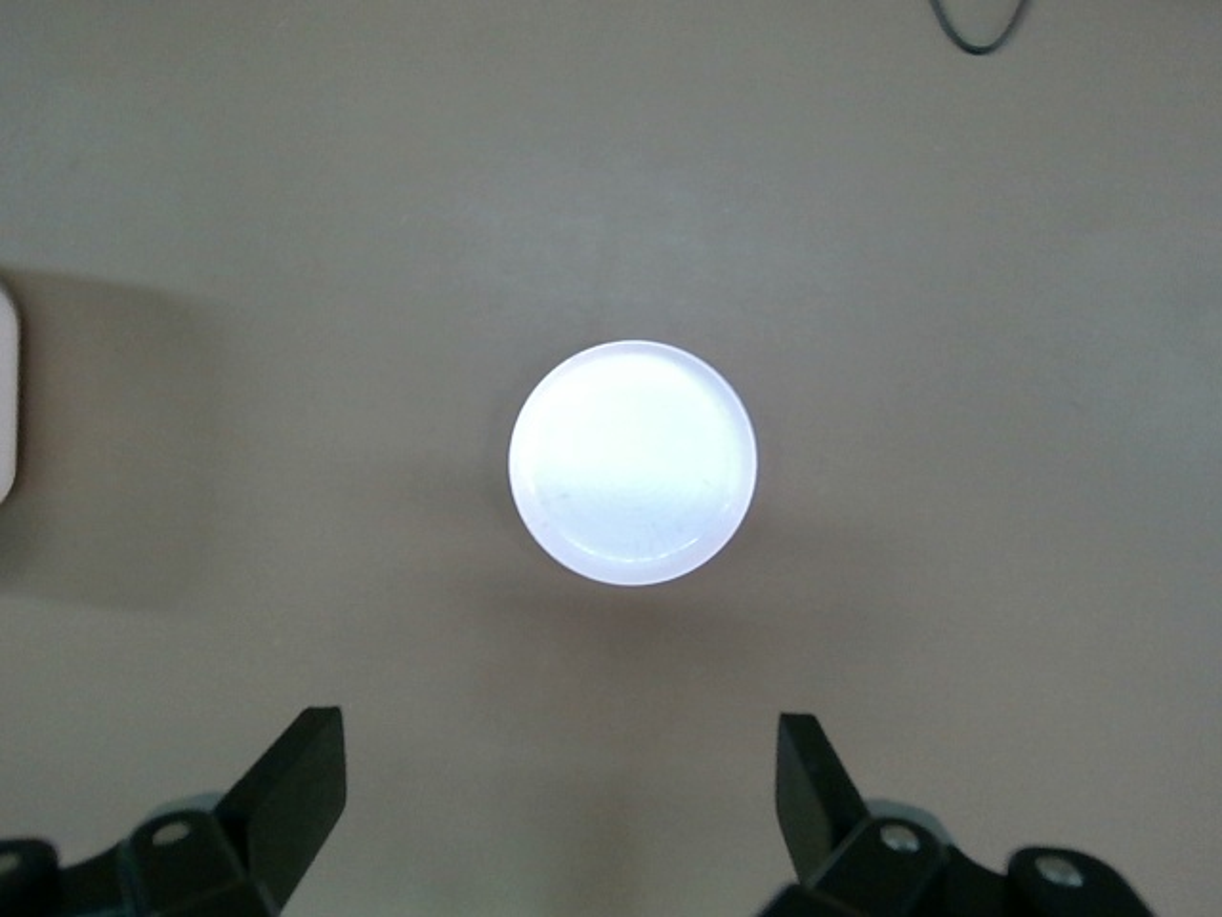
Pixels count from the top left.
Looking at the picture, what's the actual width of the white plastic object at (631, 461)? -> 18.6 cm.
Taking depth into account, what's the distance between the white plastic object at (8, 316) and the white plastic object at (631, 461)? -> 47.5 cm.
